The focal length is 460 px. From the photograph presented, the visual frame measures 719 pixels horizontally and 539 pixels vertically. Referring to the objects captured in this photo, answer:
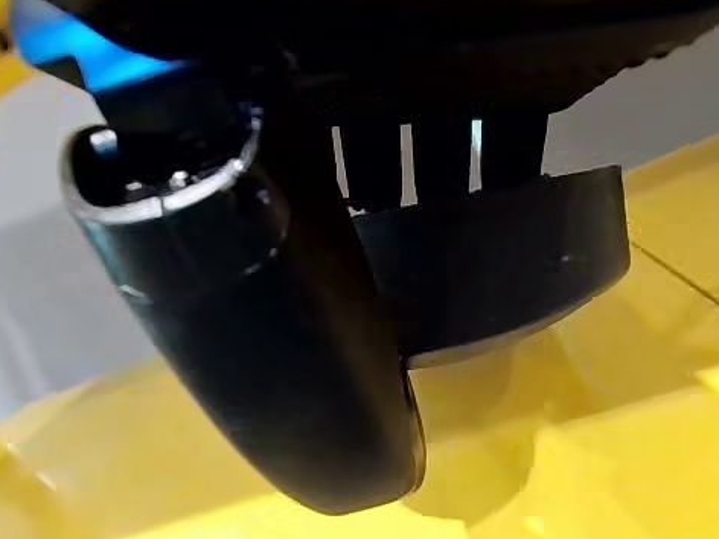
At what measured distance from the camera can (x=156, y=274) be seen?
0.192 ft

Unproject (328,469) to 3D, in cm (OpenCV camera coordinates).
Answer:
(-0.5, 3.2, 7.3)

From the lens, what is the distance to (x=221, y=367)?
6.5 cm

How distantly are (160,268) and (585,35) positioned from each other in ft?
0.192

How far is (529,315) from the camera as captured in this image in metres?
0.087

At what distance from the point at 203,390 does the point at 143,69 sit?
42mm

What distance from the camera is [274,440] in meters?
0.071

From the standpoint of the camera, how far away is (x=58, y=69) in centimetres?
5.9

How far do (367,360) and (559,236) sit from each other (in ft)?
0.161

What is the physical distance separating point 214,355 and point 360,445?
2.7 centimetres

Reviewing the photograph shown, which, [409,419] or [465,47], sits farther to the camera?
[409,419]

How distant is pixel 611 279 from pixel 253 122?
8.4cm

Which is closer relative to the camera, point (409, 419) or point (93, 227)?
point (93, 227)

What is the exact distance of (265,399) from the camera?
6.7 cm

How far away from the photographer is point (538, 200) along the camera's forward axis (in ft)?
0.295

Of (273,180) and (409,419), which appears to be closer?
(273,180)

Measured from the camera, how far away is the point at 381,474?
0.250 ft

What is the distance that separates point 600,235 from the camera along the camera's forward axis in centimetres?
9.7

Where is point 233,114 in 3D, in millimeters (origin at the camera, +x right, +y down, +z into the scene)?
(-15, -19, 58)

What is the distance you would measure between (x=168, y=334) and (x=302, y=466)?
3.0 centimetres

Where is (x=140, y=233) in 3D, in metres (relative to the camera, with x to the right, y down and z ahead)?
(-0.025, -0.004, 0.056)
